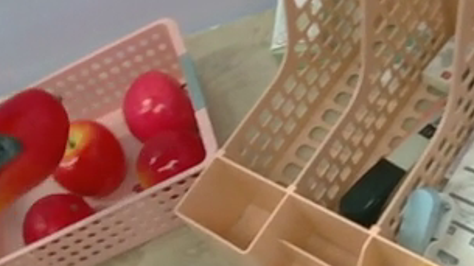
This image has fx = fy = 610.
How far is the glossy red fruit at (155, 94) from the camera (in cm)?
65.0
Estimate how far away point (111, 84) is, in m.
0.691
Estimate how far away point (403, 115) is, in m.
0.590
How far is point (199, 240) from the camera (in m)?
0.607
